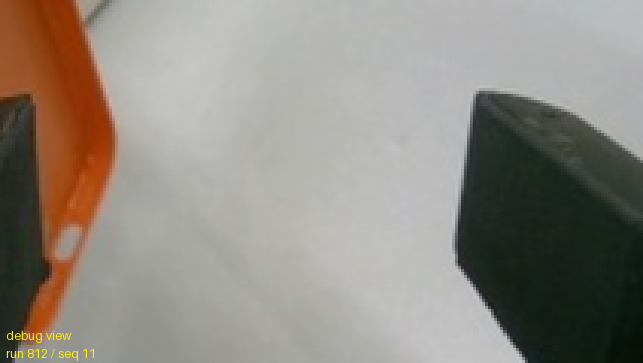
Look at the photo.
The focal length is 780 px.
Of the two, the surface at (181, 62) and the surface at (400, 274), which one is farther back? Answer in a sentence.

Of the pair the surface at (181, 62) and the surface at (400, 274), the one farther out is the surface at (181, 62).

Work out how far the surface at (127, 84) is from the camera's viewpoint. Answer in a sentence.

The depth at the surface at (127, 84) is 0.344 meters.

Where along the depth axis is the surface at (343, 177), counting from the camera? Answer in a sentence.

The camera is separated from the surface at (343, 177) by 0.276 meters.

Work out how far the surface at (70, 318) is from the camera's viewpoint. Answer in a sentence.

From where the picture was taken, the surface at (70, 318) is about 0.299 meters away.

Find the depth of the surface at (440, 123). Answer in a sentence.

The depth at the surface at (440, 123) is 0.270 meters.

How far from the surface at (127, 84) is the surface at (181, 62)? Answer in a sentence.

The direct distance between the surface at (181, 62) and the surface at (127, 84) works out to 0.029 meters.

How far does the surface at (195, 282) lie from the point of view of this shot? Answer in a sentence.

In camera coordinates, the surface at (195, 282) has a depth of 0.282 meters.

